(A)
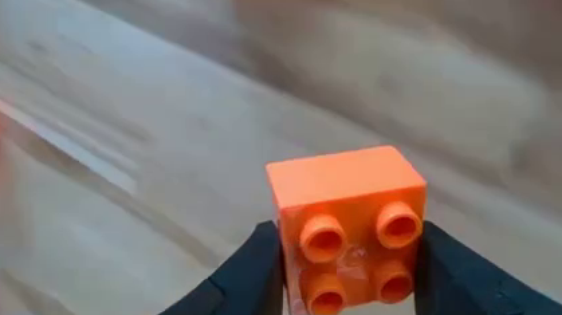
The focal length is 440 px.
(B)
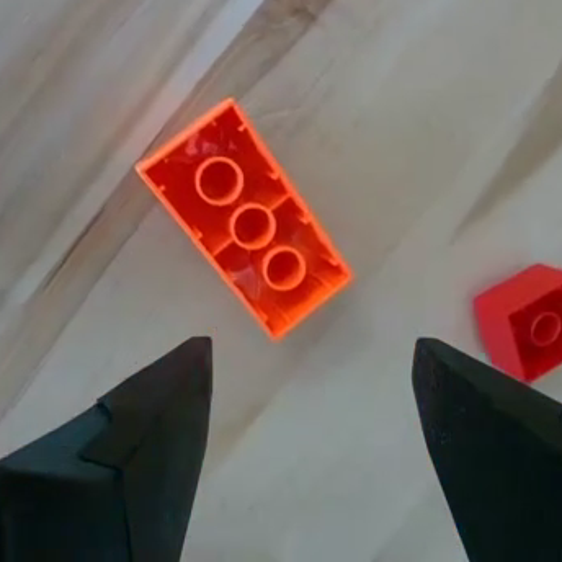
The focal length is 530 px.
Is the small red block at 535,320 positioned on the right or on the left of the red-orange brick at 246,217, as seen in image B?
right
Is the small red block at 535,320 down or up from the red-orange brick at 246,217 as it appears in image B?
down
